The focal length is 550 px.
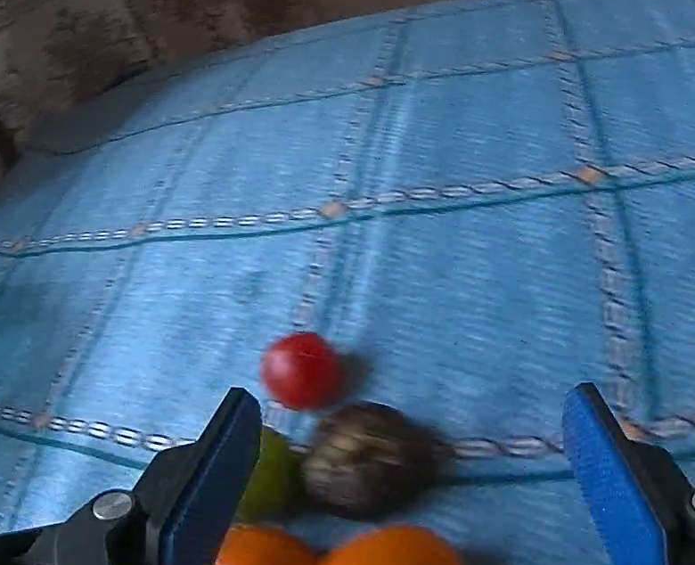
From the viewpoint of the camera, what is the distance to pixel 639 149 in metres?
0.234

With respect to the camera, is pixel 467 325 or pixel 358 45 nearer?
pixel 467 325

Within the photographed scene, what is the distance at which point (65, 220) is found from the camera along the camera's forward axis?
0.359m

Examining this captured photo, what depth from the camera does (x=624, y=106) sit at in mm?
259

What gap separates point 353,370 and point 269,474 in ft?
0.192

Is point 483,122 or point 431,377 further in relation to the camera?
point 483,122

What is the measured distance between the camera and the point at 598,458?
90mm

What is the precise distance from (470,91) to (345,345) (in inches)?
7.38

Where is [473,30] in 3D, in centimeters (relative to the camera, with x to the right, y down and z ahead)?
(9.3, -19.2, 38.1)

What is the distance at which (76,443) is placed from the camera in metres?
0.220

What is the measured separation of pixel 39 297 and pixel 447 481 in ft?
0.899

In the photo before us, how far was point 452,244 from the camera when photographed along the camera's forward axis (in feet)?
0.772

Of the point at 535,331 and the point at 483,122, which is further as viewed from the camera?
the point at 483,122

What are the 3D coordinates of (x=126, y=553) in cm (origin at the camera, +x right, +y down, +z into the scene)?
(-3.4, 4.1, 7.1)

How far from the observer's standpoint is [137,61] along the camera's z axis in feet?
2.017

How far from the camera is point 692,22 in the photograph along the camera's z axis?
299mm

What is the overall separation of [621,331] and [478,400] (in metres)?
0.057
